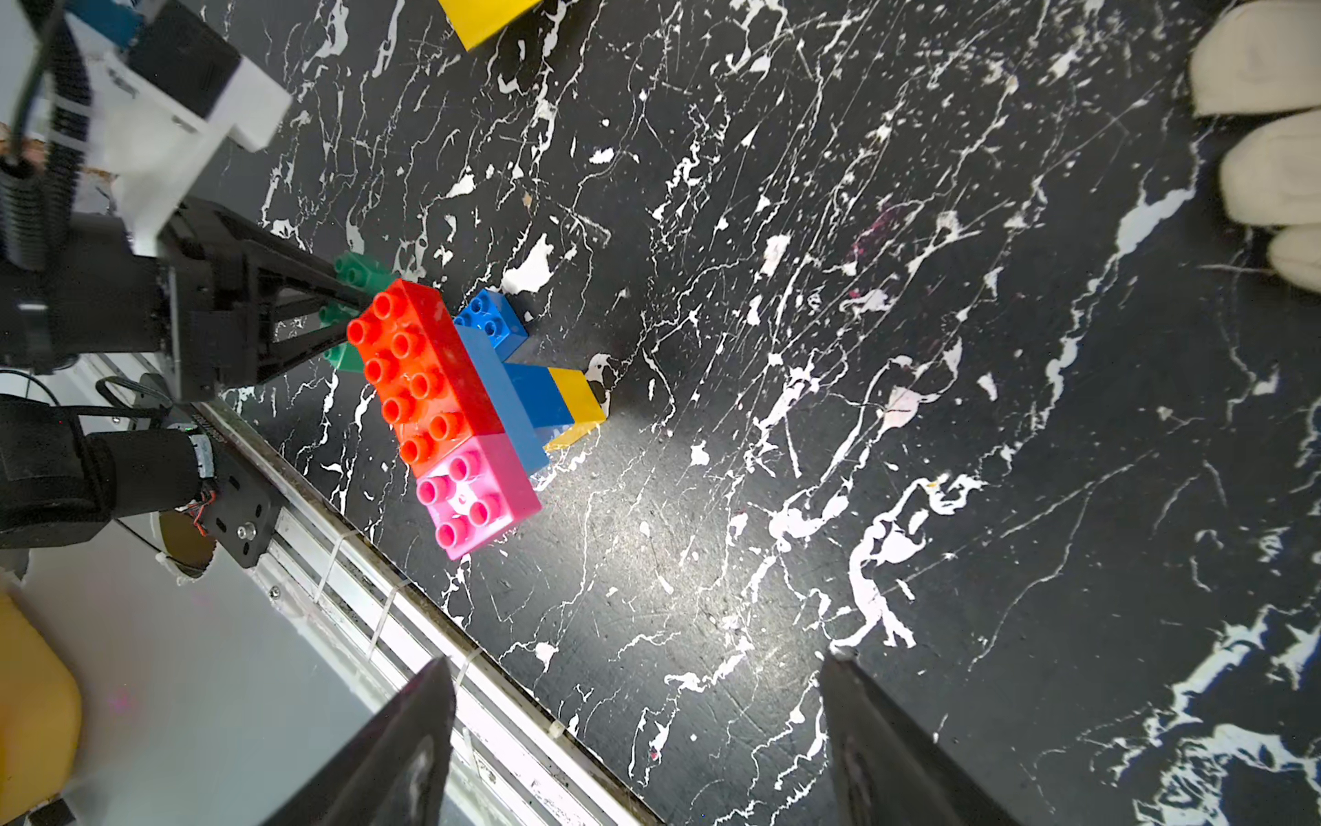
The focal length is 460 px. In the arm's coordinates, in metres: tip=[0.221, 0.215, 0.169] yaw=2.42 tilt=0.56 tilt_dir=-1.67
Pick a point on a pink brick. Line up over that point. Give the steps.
Pink brick: at (479, 497)
Where the gripper would land: (749, 517)
Gap right in the image ≈ -0.077 m
Gap up in the image ≈ 0.024 m
Image right, in the arm's axes = (cos(yaw), sin(yaw)) = (cos(2.42), sin(2.42)) = (-0.751, 0.661)
Image up, in the arm's axes = (-sin(yaw), cos(yaw)) = (-0.661, -0.751)
Move = gap right · image right + gap up · image up = -0.077 · (-0.751, 0.661) + 0.024 · (-0.661, -0.751) = (0.042, -0.069) m
New position = tip + move = (0.221, 0.215) + (0.042, -0.069) = (0.263, 0.146) m
Distance to move = √(0.042² + (-0.069)²) = 0.081 m
Lined up before moving (within 0.02 m)? 0.081 ≥ 0.02, so no
